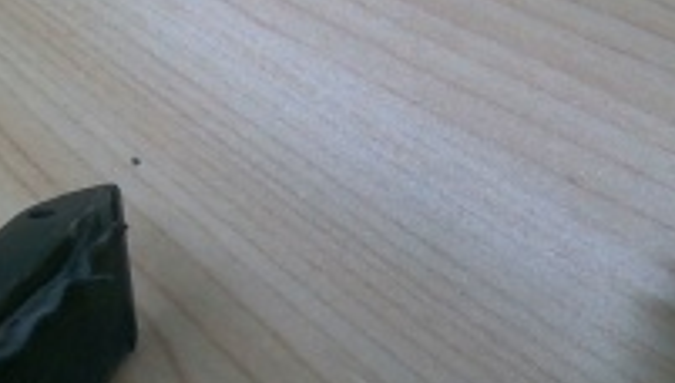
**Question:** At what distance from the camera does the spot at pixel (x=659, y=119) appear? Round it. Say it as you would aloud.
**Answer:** Eleven centimetres.

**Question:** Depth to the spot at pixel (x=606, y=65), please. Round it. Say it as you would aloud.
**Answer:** Twelve centimetres.

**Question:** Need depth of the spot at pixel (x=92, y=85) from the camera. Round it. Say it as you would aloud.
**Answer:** Twelve centimetres.

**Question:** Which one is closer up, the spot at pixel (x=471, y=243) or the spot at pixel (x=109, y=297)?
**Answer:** The spot at pixel (x=109, y=297).

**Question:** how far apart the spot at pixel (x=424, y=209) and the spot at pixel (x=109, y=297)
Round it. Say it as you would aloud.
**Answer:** Five centimetres.

